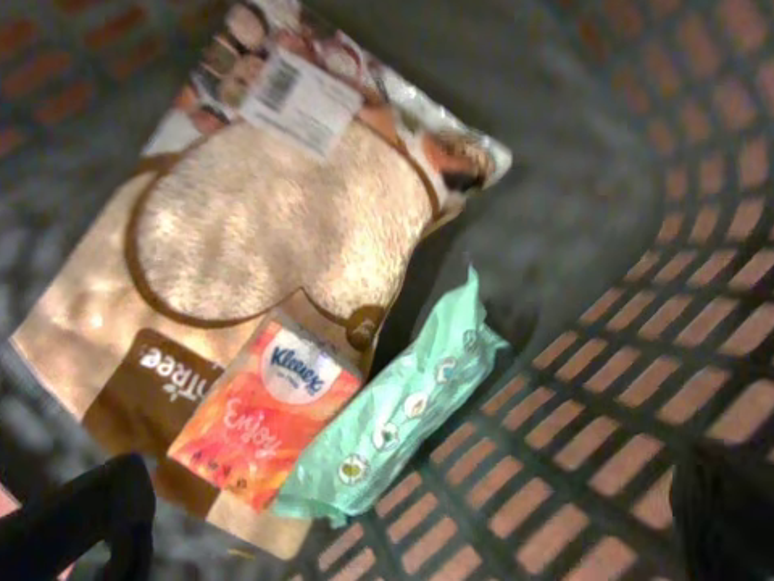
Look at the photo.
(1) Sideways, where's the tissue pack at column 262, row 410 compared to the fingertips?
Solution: Looks like 6.4 cm left.
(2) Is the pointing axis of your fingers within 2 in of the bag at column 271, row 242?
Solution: No.
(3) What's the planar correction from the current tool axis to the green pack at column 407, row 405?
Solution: Move the gripper 0.3 cm left and 7.0 cm down.
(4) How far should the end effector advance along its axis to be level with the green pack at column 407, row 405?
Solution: It's 10.8 cm.
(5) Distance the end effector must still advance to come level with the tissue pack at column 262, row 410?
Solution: Roughly 10.3 cm.
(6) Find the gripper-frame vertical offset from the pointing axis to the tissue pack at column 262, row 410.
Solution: Go 6.9 cm down.
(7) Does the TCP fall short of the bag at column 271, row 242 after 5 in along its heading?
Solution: Yes.
